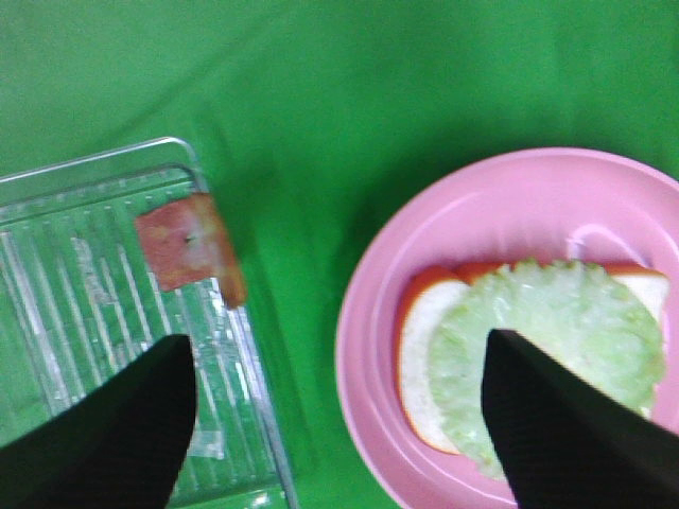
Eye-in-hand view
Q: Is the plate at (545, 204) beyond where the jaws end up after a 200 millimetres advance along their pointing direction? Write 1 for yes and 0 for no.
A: 0
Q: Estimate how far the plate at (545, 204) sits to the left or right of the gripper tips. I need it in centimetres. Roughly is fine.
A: 11 centimetres to the right
